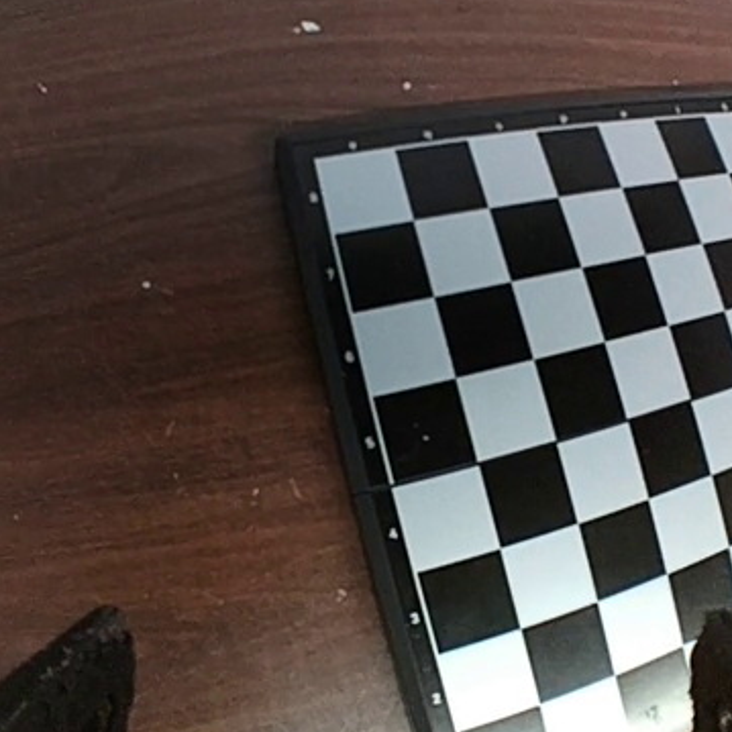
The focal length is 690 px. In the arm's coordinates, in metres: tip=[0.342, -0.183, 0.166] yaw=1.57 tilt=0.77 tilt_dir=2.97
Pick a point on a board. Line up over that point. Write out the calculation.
Board: at (614, 382)
Going straight down, the gripper lands at: (344, 579)
Gap right in the image: about 0.102 m
Gap up in the image: about 0.074 m
Image right, in the arm's axes = (cos(yaw), sin(yaw)) = (cos(1.57), sin(1.57)) = (0.001, 1.000)
Image up, in the arm's axes = (-sin(yaw), cos(yaw)) = (-1.000, 0.001)
Move = gap right * image right + gap up * image up = 0.102 * (0.001, 1.000) + 0.074 * (-1.000, 0.001) = (-0.074, 0.102) m
Target = tip + move = (0.342, -0.183) + (-0.074, 0.102) = (0.268, -0.081) m
Distance to move = sqrt((-0.074)^2 + 0.102^2) = 0.126 m
Lined up to begin with (within 0.02 m)? 0.126 >= 0.02, so no
